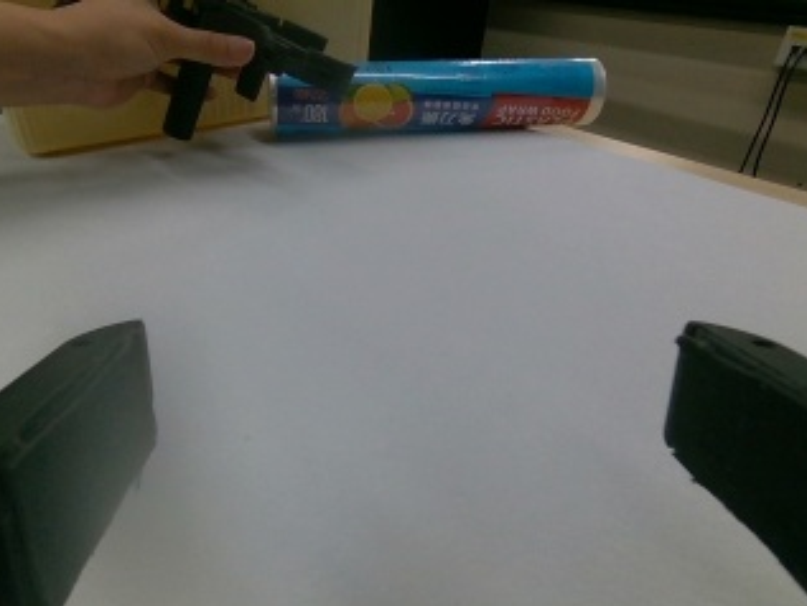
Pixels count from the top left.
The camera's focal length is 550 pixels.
Before I go further, how long is the blue roll?
a) 51.3cm
b) 29.8cm
b

From this photo, how wide is the blue roll?
a) 3.4cm
b) 5.8cm
c) 2.0cm
d) 1.1cm
b

